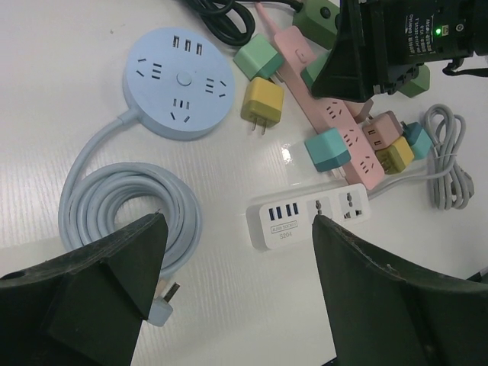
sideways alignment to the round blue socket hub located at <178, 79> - 6.4 cm left
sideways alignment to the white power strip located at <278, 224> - 3.7 cm right
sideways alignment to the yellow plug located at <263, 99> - 2.0 cm right
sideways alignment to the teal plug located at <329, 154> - 10.0 cm right
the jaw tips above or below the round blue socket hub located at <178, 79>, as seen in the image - below
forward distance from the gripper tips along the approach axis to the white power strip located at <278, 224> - 8.6 cm
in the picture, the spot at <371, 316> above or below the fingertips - below
